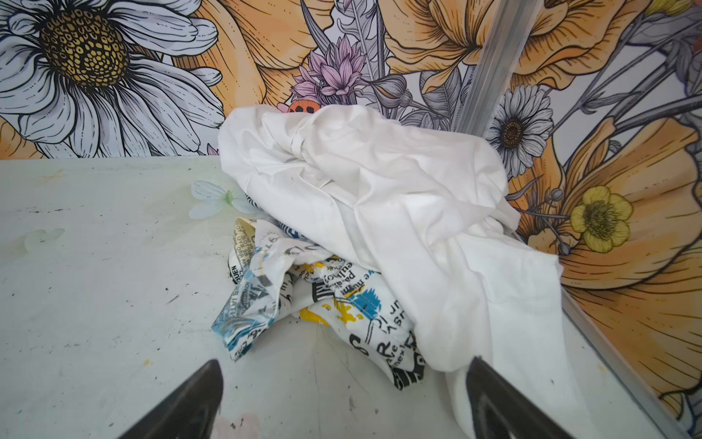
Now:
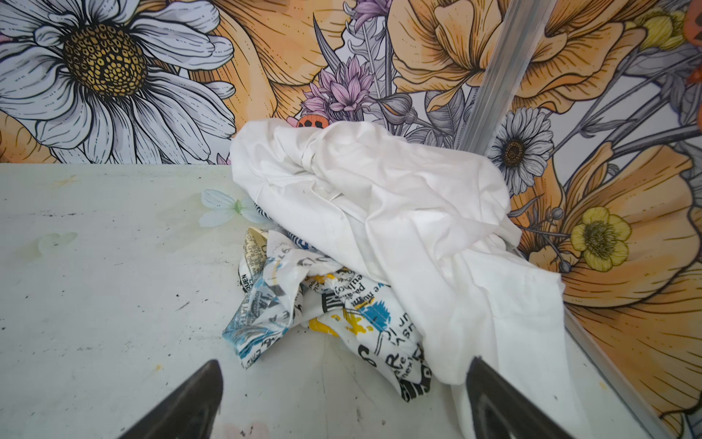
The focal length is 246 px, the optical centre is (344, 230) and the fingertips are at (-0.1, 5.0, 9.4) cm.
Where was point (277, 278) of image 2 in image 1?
[263, 268]
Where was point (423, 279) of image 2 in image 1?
[414, 265]
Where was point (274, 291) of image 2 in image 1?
[261, 281]
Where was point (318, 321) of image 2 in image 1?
[309, 311]
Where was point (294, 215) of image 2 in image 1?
[284, 203]
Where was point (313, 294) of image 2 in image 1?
[303, 284]
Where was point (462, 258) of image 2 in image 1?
[456, 242]
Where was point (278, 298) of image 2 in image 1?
[266, 289]
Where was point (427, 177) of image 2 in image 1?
[420, 159]
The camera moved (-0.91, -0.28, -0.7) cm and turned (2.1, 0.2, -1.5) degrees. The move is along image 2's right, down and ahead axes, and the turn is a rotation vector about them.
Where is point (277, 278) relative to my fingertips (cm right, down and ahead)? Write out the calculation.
Same point in image 1: (263, 268)
Lens distortion: small
With the camera's turn undone = (263, 268) rotated by (-2.1, -0.2, 1.5) degrees = (260, 275)
Disparity in x = 260 - 277 = -17 px
Pixels from centre = 260 - 344 = -84 px
Depth = (focal length * move right - pixels from centre * move ahead) / disparity = (246 * (-0.91) - (-84) * (-0.7)) / (-17) = (-223.86 - 58.8) / (-17) = -282.66 / (-17) = 16.6 cm
Right of the camera: about -4.5 cm
Down from the camera: about 3.0 cm
Offset = (right, down, depth) - fingertips = (-4.5, 3.0, 16.6) - (-0.1, 5.0, 9.4) = (-4.4, -2.0, 7.2) cm
Is that point where the fingertips would close? no
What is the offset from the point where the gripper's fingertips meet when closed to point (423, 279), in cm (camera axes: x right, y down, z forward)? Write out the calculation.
Same point in image 1: (414, 265)
Lens distortion: small
With the camera's turn undone = (414, 265) rotated by (-2.1, -0.2, 1.5) degrees = (412, 276)
Disparity in x = 412 - 423 = -11 px
Pixels from centre = 412 - 344 = 68 px
Depth = (focal length * move right - pixels from centre * move ahead) / disparity = (246 * (-0.91) - 68 * (-0.7)) / (-11) = (-223.86 - (-47.6)) / (-11) = -176.26 / (-11) = 16.0 cm
Right of the camera: about 5.1 cm
Down from the camera: about 3.0 cm
Offset = (right, down, depth) - fingertips = (5.1, 3.0, 16.0) - (-0.1, 5.0, 9.4) = (5.2, -2.0, 6.6) cm
Is that point where the fingertips would close? no
